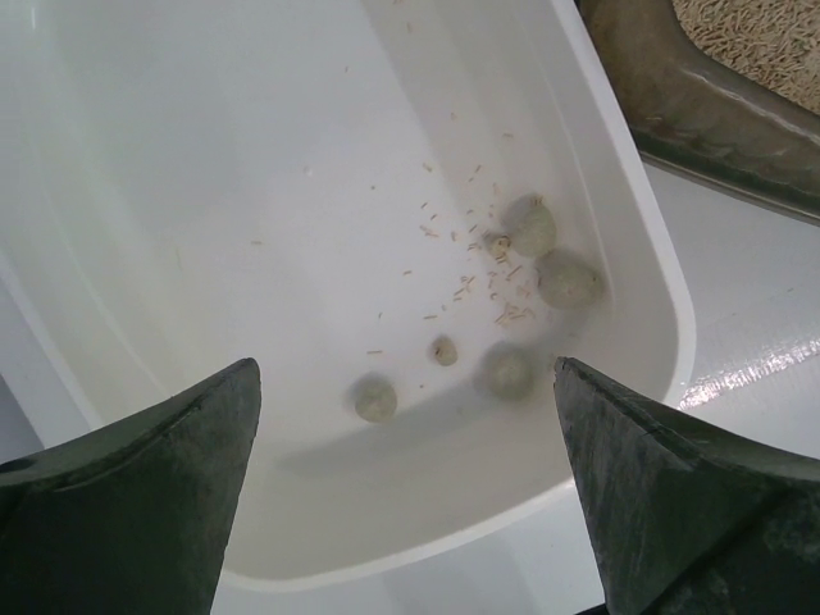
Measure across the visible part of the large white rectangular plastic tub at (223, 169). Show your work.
Real span ≈ 36.2 cm
Edge pixels: (16, 294), (687, 294)
Span in pixels = 687 − 16 = 671 px
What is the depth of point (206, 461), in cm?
11.0
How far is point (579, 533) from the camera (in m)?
0.36
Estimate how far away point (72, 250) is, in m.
0.33
